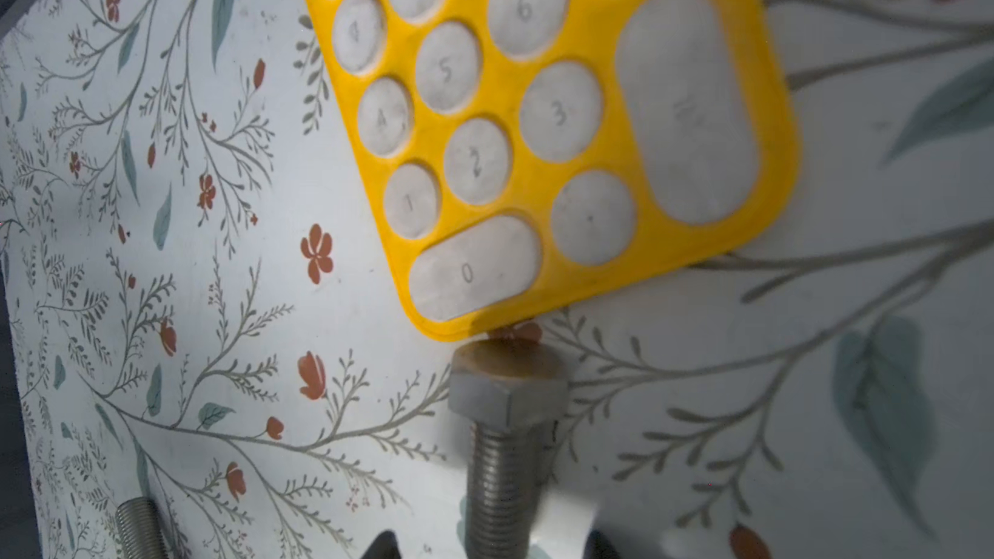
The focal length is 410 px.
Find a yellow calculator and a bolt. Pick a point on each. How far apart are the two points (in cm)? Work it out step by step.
Yellow calculator: at (567, 111), depth: about 7.7 cm
Bolt: at (507, 386), depth: about 7.6 cm
Offset across the image: about 4.9 cm
Depth offset = 7.7 - 7.6 = 0.1 cm
Distance = sqrt(offset across the image^2 + depth offset^2) = sqrt(4.9^2 + 0.1^2) = 4.9 cm
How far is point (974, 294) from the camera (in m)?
0.06
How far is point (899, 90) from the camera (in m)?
0.06
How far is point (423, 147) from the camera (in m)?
0.09
